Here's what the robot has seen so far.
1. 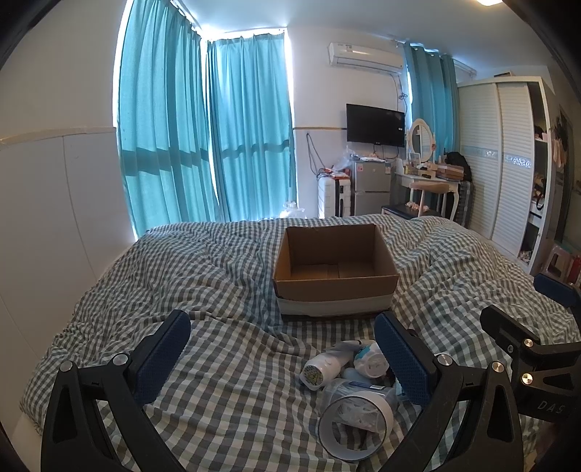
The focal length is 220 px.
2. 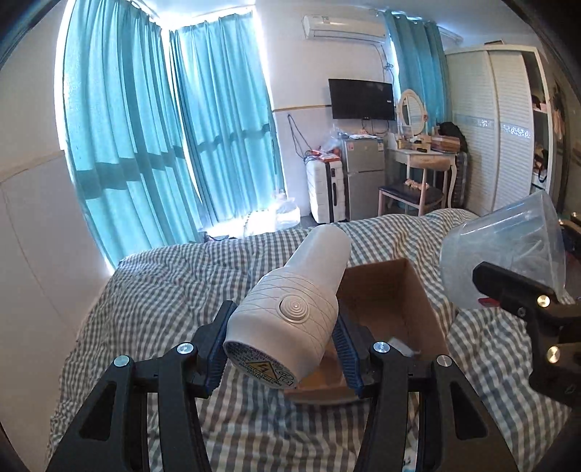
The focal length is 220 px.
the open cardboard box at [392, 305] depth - 0.38 m.
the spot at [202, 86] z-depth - 1.69 m.
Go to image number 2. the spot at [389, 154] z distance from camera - 1.99 m.
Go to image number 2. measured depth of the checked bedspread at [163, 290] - 0.48 m.
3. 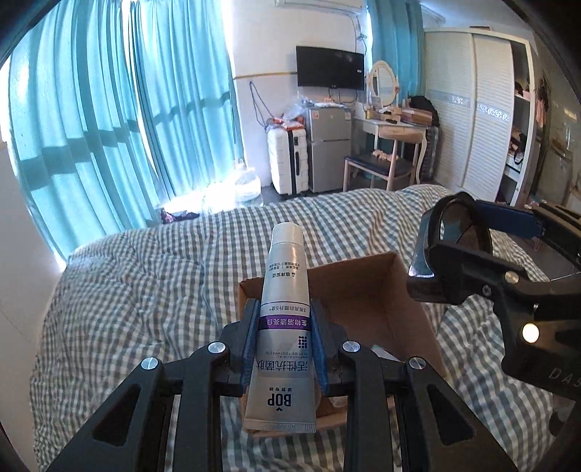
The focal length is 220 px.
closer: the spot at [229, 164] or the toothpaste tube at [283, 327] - The toothpaste tube at [283, 327].
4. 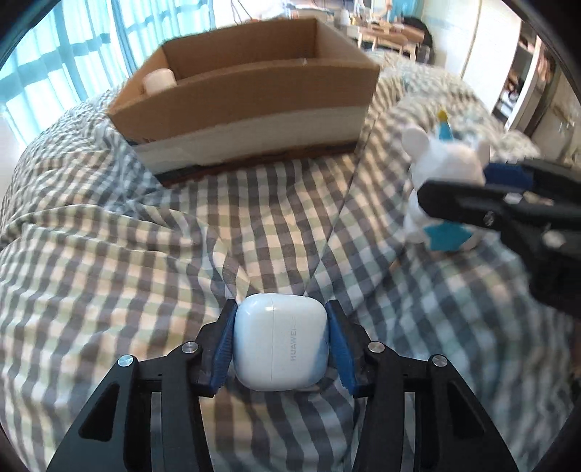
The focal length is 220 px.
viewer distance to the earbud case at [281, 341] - 0.09 m.
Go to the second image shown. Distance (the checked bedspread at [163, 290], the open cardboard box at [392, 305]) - 0.50 m.
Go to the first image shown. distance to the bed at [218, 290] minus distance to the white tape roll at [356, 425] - 0.24 m.
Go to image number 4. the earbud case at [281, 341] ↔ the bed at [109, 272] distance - 0.12 m.
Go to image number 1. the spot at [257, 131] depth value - 2.21 m.
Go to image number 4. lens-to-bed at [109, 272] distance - 0.12 m.
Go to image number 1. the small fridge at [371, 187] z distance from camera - 2.00 m.
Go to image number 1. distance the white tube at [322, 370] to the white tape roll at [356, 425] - 0.09 m.
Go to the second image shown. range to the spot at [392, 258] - 0.48 m.
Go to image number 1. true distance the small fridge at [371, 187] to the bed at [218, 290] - 1.98 m.
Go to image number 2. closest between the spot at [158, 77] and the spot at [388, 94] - The spot at [158, 77].
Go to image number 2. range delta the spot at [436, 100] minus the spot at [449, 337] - 1.45 m.
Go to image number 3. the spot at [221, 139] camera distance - 1.94 m.
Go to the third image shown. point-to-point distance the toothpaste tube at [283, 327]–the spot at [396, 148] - 1.49 m.
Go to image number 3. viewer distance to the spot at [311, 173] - 1.87 m.
